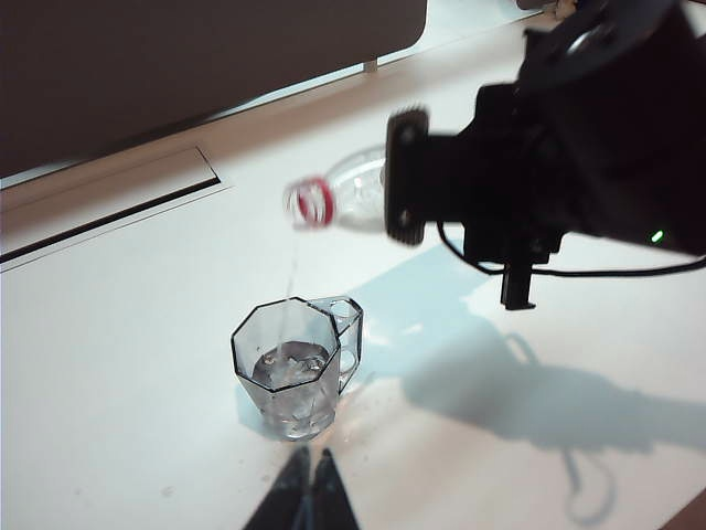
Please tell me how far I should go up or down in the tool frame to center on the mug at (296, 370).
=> down by 8.4 inches
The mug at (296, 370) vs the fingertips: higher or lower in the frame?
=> higher
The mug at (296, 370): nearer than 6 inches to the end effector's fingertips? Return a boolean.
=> false
